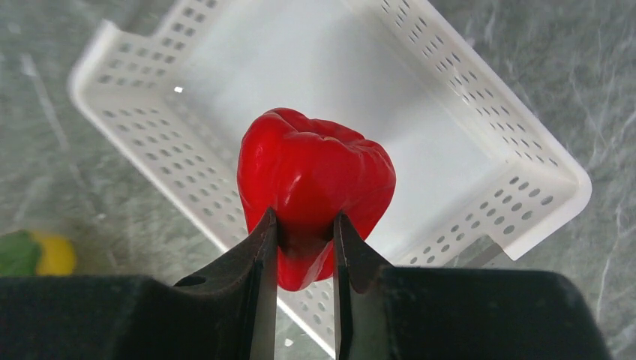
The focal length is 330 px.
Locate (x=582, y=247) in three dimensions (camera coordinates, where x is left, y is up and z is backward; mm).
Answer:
(-224, -60, -279)

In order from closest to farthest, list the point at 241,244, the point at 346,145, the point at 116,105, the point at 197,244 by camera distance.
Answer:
the point at 241,244 < the point at 346,145 < the point at 116,105 < the point at 197,244

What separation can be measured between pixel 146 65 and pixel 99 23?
97 mm

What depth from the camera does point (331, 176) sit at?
12.9 centimetres

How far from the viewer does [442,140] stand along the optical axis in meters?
0.27

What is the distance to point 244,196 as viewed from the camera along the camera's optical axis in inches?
5.94

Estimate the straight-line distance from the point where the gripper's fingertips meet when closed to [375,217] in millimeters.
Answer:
34

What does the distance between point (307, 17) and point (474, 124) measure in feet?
0.54

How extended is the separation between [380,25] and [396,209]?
0.16m

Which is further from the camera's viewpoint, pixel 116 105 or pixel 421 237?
pixel 421 237

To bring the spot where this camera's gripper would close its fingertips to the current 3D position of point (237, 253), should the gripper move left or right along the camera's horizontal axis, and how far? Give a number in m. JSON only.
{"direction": "left", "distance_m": 0.019}

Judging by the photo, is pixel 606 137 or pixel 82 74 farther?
pixel 606 137

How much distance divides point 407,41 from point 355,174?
0.17 meters

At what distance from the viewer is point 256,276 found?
0.271 ft

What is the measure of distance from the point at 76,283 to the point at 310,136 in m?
0.10

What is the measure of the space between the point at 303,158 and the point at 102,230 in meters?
0.34

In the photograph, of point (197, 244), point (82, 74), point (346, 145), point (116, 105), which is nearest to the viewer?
point (346, 145)

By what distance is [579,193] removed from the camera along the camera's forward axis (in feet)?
0.63

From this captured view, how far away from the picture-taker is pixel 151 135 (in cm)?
26.2

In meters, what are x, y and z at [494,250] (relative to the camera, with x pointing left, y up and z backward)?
(-0.112, -0.047, -0.212)

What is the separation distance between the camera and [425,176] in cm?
28.3

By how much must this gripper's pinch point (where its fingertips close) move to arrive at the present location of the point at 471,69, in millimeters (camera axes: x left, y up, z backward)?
(-93, 83, -42)

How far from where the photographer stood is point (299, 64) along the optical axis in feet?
0.92

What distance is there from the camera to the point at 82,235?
36.1 cm

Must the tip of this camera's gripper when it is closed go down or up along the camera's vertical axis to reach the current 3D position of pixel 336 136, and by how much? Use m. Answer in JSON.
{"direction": "up", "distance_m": 0.039}

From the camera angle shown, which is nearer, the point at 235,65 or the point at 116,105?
the point at 116,105

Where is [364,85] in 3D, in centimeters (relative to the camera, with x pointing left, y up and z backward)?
(-3.5, 7.8, -27.4)
